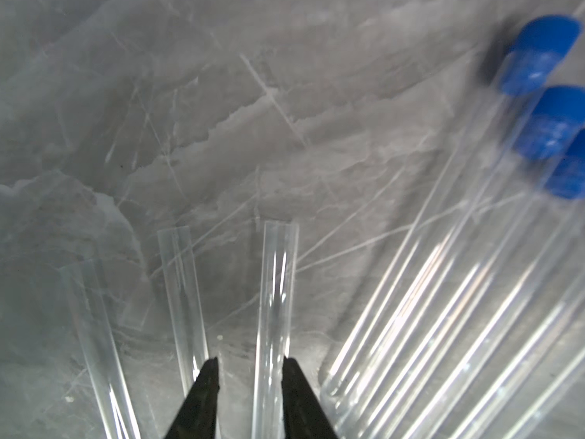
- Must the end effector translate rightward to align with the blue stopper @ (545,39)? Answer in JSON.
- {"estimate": true}
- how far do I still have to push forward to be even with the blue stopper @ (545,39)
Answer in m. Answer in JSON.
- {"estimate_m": 0.039}
